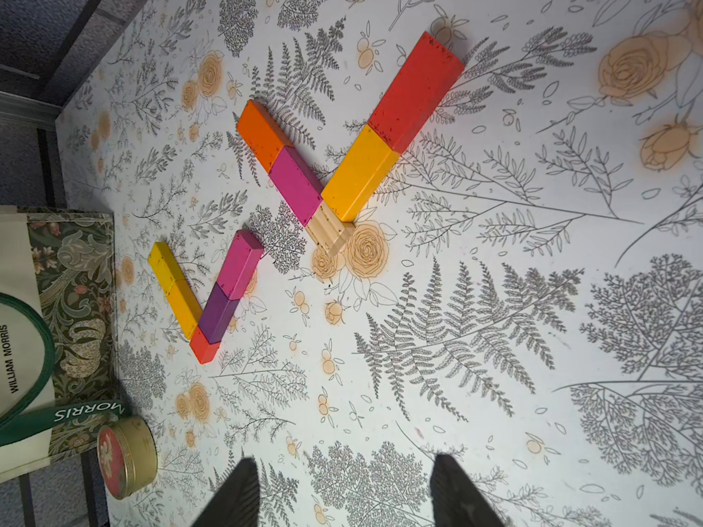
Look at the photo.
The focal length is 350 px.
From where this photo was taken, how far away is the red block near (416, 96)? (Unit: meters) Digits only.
0.223
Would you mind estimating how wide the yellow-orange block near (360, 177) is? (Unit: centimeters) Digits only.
3.2
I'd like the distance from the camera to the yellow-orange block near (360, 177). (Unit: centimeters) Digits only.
25.1
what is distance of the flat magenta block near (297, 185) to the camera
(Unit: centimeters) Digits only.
28.5
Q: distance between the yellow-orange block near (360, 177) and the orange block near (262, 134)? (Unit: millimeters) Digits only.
109
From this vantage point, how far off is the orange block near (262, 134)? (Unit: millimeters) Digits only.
304
